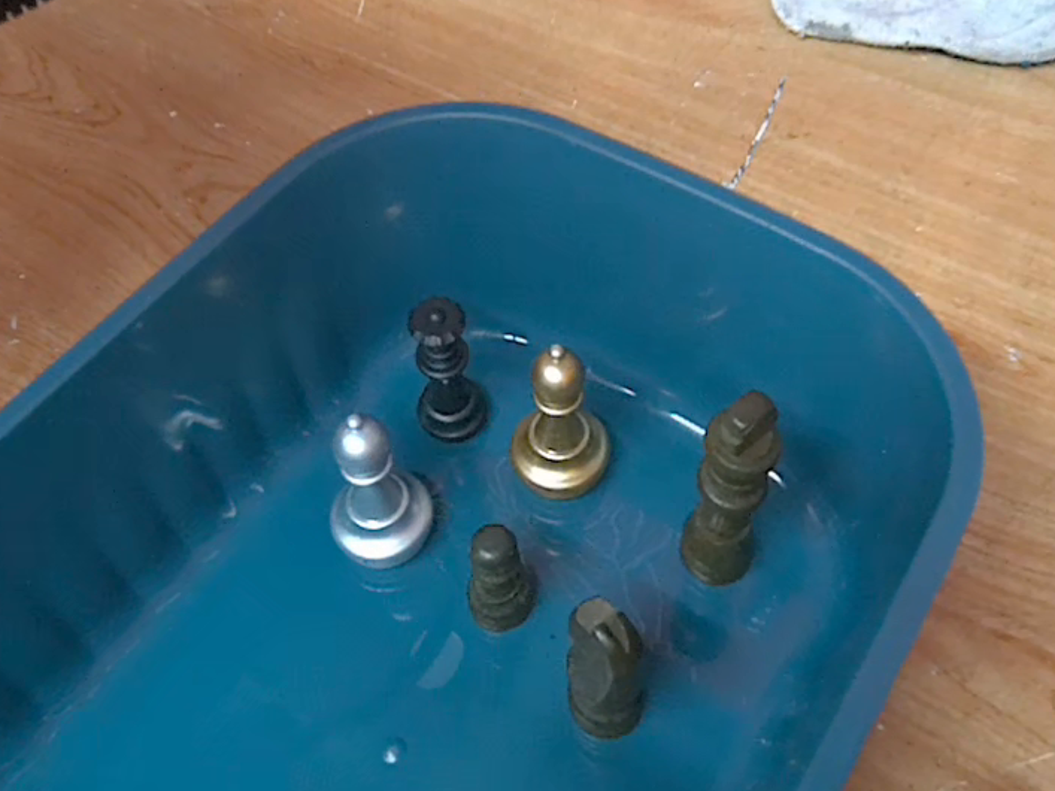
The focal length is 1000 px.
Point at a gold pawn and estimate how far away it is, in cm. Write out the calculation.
Pixel: (560, 438)
Opposite edges: (547, 497), (584, 368)
Size in the image = √((584 − 547)² + (497 − 368)²) = 134 px
Real size ≈ 3.3 cm
Distance = focal length × real size / size in the image = 1000 × 3.3 / 134 = 24.6 cm
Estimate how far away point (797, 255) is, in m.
0.218
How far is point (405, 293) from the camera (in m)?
0.273
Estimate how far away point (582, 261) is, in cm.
25.6
